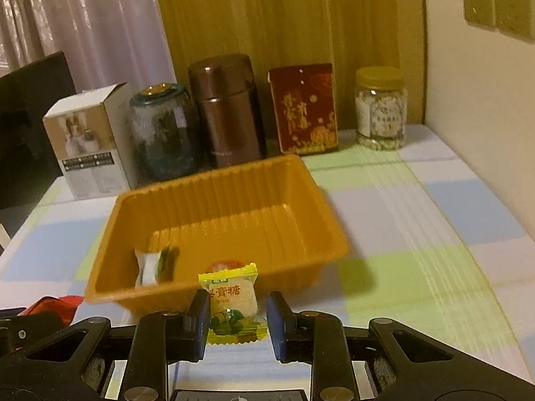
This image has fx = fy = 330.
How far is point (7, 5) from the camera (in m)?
1.085
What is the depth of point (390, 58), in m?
0.563
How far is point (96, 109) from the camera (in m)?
0.504
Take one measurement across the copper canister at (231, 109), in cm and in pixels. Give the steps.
Real size: about 10.4 cm
Endpoints: (200, 116), (259, 103)
Apparent size = sqrt((259 - 200)^2 + (116 - 103)^2) = 60 px
